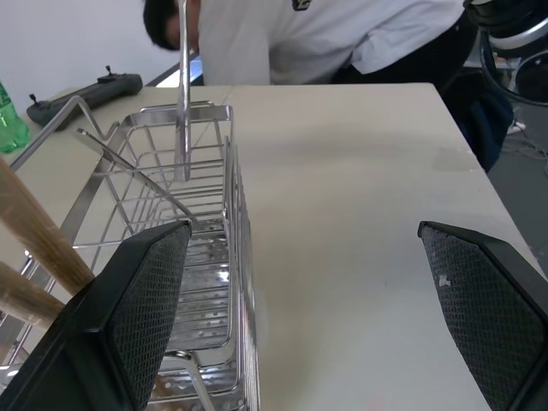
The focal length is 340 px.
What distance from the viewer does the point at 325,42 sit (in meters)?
0.741

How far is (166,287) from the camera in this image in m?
0.081

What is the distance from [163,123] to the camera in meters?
0.251

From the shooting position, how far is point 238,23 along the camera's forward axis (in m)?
0.707

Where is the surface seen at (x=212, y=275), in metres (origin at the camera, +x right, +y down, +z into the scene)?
(-0.053, 0.060, 0.295)

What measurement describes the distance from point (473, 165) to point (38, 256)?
1.514 feet

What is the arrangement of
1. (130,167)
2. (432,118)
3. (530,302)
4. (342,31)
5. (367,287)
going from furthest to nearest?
(342,31), (432,118), (367,287), (130,167), (530,302)

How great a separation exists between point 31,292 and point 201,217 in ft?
0.957

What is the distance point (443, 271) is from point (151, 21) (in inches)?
32.64

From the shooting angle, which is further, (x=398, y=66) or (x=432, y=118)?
(x=398, y=66)

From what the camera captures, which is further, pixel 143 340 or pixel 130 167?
pixel 130 167

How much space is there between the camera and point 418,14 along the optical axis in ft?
2.341

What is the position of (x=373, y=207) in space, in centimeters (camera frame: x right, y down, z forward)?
(10.8, 0.1, 36.7)

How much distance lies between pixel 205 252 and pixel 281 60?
23.61 inches

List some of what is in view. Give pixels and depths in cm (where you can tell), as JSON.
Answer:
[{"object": "white shirt", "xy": [325, 38], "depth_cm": 73.6}, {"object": "spoon handle", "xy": [182, 86]}]

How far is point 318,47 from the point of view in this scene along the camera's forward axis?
0.748 meters

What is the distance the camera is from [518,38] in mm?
272

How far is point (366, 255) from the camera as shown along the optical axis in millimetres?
315
